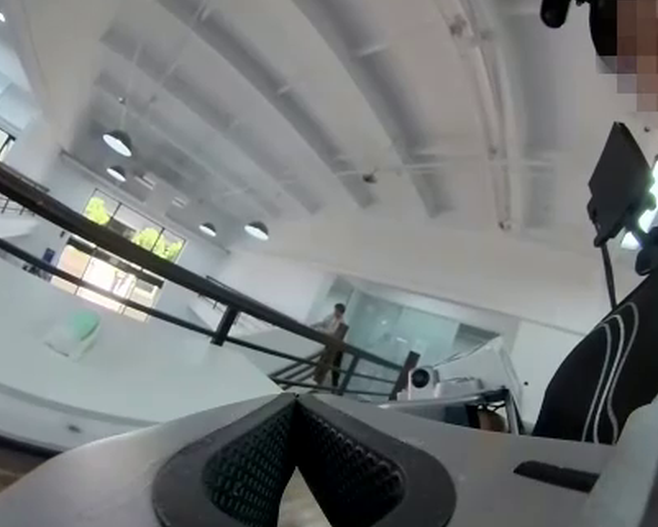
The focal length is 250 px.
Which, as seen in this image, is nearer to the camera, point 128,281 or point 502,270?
point 502,270

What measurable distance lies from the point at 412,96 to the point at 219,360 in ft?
10.81

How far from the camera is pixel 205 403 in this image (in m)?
0.54

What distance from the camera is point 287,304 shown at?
5476 mm

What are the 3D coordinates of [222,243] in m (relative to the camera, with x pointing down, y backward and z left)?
(-0.620, -7.032, 3.188)

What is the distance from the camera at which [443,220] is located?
4303 mm

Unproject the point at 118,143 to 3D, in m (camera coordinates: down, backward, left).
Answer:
(-1.928, -2.832, 3.154)

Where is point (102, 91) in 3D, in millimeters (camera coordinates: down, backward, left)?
(-3792, -3368, 4587)

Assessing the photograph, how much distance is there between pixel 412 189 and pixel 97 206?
7.37 metres

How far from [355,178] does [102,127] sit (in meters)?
6.20

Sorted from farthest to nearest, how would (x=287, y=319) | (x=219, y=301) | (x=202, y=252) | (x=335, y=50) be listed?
(x=202, y=252)
(x=335, y=50)
(x=287, y=319)
(x=219, y=301)

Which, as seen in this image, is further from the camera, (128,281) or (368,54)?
(128,281)

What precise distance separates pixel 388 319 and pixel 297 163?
414.6 centimetres

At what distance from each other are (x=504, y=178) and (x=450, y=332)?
3627mm

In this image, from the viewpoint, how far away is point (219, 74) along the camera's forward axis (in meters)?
3.16

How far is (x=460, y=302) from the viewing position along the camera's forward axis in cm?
361.6

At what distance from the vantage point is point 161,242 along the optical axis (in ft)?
19.37

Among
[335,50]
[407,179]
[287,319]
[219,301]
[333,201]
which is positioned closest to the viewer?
[219,301]

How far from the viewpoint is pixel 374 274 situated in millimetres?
4582

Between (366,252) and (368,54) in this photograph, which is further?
(366,252)

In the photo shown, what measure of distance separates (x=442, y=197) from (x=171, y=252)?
6600mm

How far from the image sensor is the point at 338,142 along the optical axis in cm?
395.5

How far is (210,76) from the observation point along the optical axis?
3209mm
